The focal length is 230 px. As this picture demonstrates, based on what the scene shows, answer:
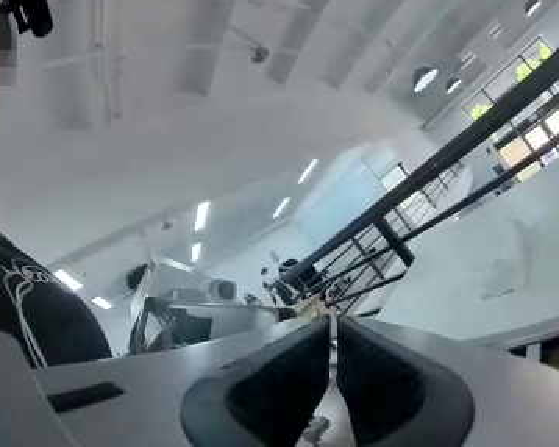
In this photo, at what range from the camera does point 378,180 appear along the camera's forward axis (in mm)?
5618

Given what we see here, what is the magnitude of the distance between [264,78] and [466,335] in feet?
14.51

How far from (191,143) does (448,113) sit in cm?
658.2

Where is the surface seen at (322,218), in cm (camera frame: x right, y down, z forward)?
(117.5, -14.5, 644.6)

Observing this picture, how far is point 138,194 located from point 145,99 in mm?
1323

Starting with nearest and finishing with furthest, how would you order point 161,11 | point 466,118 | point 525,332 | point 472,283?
point 525,332 < point 472,283 < point 161,11 < point 466,118

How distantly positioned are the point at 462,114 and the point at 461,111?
0.12m

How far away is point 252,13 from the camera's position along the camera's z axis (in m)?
2.49

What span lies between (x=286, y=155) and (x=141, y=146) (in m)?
2.10

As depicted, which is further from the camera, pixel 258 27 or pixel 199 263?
pixel 199 263

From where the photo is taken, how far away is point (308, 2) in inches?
107.22

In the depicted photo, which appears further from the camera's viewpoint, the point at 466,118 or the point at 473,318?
the point at 466,118

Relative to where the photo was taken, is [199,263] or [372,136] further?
[199,263]

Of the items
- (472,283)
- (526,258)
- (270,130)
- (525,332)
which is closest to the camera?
(525,332)

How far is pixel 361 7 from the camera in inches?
117.06

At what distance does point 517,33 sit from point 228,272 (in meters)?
10.55

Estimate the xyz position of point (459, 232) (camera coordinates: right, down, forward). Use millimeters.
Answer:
(617, 41, 663)

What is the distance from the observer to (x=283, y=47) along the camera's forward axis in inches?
130.20

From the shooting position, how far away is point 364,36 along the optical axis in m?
3.59

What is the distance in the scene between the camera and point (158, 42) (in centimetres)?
227.4

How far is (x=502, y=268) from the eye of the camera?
30.5 cm

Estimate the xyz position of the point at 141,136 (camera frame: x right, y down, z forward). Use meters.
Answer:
(-1.771, -1.035, 2.768)

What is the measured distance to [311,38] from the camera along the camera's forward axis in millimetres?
3274
